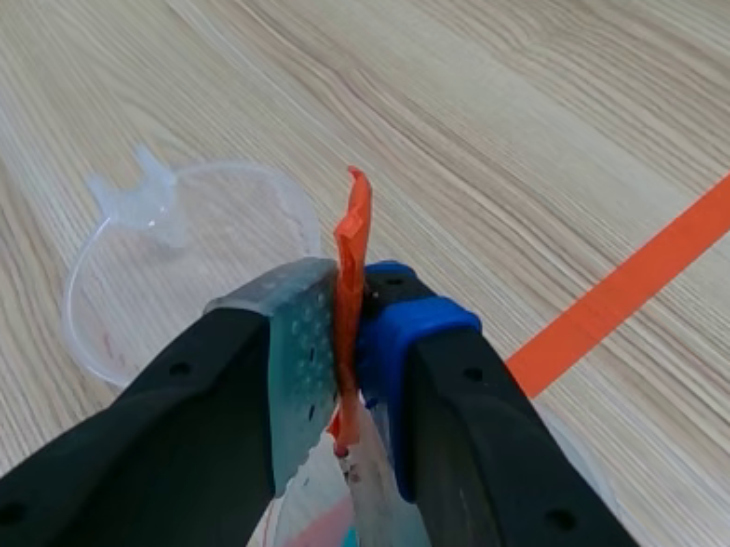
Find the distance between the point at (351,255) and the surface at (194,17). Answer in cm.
41.8
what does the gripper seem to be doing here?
it seems to be holding a thin orange item above a clear container, maybe to take it out or put it in.
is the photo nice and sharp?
not really, it's a bit soft and grainy
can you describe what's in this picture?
a black gripper with a pale teal pad on one finger and a blue wrap on the other is pinching a thin, crinkled orange strip. a round, clear plastic piece with a tab lies on the wood-grain surface to the left, and another clear item is partly visible below the gripper. a straight orange stripe runs across the surface on the right.
